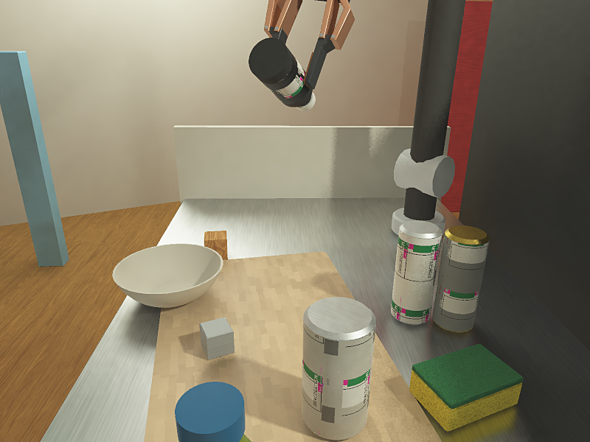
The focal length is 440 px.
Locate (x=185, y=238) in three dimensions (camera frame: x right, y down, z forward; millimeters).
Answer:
(-210, 33, 852)

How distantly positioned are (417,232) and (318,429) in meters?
0.26

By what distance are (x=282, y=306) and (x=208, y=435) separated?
45.3 centimetres

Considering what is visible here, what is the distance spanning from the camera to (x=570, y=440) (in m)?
0.42

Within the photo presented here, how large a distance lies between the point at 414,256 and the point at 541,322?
0.704 ft

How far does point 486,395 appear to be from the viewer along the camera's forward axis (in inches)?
17.08

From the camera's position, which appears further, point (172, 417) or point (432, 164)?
point (432, 164)

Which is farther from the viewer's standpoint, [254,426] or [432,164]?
[432,164]

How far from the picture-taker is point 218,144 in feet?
3.34

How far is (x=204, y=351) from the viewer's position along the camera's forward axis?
0.54 metres

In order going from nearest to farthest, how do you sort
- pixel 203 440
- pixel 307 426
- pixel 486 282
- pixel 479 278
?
pixel 203 440 → pixel 307 426 → pixel 479 278 → pixel 486 282

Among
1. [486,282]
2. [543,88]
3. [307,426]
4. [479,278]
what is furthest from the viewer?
[543,88]

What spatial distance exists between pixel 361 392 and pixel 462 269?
0.22m

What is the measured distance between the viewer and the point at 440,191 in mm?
824

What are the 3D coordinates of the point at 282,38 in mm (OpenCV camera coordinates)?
(-16, -233, 566)

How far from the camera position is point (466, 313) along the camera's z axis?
565mm

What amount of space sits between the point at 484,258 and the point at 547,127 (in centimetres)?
35.3

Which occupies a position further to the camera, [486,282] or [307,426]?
[486,282]

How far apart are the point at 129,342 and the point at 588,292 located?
2.133ft

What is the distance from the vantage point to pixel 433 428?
436 mm

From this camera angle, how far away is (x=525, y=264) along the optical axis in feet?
2.70

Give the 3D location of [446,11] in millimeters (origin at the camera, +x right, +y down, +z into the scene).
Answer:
(245, -340, 719)

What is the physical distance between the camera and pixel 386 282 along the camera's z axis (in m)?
0.70
